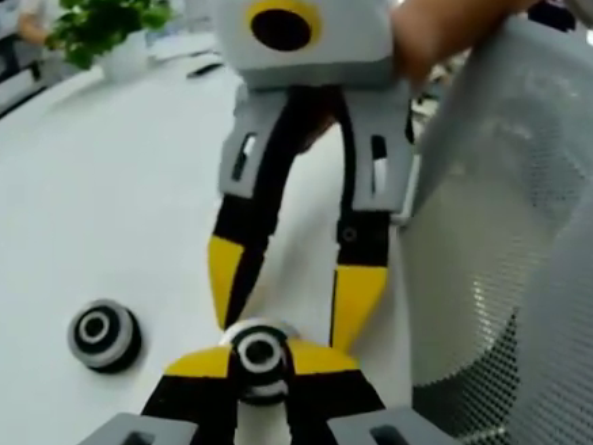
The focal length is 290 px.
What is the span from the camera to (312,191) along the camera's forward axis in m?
0.237

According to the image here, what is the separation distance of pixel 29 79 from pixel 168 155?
2581 millimetres

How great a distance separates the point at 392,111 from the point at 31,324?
0.250m

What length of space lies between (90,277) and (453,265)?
0.267 meters

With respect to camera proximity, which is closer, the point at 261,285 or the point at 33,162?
the point at 261,285

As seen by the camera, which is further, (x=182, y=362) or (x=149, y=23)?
(x=149, y=23)

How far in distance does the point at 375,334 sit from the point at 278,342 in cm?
5.7

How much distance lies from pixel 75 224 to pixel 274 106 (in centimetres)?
20.5

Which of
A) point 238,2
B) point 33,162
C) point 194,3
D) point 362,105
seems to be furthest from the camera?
point 194,3

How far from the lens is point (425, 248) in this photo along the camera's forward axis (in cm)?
22.6

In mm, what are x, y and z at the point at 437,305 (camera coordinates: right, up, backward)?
(107, -62, -193)

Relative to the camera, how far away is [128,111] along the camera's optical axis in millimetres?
400

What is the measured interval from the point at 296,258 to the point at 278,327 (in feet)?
0.201

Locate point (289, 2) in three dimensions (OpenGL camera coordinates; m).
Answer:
(0.001, 0.070, -0.073)

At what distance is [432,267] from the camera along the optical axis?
0.701 ft

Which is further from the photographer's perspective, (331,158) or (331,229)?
(331,158)

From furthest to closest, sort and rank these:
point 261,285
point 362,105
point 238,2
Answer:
point 261,285
point 362,105
point 238,2

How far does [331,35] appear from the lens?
85 mm

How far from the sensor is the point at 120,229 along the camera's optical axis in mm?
198

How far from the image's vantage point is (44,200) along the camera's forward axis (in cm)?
22.6

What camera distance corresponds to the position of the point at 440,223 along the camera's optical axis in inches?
8.75

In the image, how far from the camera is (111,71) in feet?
1.871

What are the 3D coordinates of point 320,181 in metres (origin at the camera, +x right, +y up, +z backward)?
(0.021, 0.035, -0.248)
